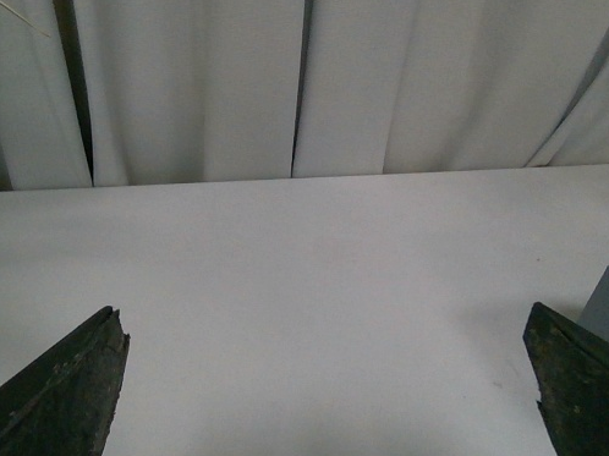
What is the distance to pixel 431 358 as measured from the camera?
35.5cm

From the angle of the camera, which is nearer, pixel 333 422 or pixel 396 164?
pixel 333 422

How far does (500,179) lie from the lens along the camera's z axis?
0.593 m

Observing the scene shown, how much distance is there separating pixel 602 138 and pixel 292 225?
40.6 centimetres

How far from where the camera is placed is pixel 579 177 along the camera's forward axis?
0.610 metres

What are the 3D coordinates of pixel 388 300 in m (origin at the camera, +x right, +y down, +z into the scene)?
(0.068, 0.059, 0.403)

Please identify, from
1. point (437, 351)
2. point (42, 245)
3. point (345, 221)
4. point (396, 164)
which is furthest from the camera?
point (396, 164)

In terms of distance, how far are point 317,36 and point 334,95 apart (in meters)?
0.062

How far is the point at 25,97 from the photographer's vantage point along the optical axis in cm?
42.7

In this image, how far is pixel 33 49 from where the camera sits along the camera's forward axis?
40.1 centimetres

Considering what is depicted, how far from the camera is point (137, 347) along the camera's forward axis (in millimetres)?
340

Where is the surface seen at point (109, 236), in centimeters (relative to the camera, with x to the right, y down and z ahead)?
(-18.2, 0.8, 44.4)

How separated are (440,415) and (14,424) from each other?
0.975 ft

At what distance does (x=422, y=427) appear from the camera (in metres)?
0.307

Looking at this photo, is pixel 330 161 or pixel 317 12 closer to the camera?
pixel 317 12

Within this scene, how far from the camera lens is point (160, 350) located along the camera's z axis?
339mm

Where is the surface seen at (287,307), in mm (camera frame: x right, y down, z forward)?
(-13, 63, 385)

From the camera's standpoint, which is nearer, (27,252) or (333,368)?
(333,368)

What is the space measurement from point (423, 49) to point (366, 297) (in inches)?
10.01

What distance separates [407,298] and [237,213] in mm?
189

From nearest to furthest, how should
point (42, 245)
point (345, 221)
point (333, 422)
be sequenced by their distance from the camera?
1. point (333, 422)
2. point (42, 245)
3. point (345, 221)

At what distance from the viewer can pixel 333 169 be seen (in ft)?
1.809

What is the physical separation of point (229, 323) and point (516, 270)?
0.869 ft
